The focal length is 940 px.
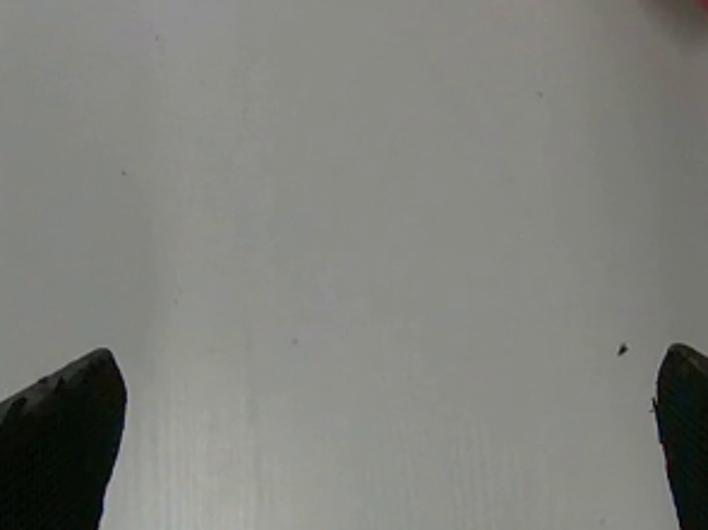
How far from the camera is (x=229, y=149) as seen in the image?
37.0cm

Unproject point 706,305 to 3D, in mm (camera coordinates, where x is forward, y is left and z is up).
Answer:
(500, -192, -22)

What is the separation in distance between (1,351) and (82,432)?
0.205m

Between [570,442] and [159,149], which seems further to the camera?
[570,442]

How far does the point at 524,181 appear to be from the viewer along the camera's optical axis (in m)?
0.445

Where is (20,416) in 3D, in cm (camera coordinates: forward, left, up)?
(11.3, 4.0, -1.8)

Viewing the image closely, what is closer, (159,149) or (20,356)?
(20,356)

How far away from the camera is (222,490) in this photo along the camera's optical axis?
0.352m

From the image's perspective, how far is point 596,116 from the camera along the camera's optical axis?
474 millimetres

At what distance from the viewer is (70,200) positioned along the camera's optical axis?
0.336 m

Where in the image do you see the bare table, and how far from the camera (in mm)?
(390, 384), 394 mm

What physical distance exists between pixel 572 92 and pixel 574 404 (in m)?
0.156

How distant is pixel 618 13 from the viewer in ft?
1.614

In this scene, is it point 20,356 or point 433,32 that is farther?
point 433,32

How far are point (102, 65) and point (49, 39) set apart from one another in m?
0.020

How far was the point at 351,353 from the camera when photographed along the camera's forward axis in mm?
386

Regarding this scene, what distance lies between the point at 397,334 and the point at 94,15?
0.175 m

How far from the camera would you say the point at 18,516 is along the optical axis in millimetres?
110
